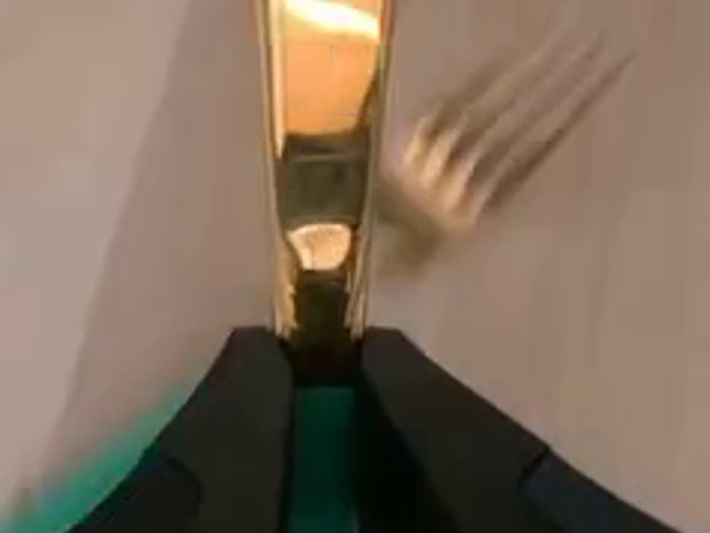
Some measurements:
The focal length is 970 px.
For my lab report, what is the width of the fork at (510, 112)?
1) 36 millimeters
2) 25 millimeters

2

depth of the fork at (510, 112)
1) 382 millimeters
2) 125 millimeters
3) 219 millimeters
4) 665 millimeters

3

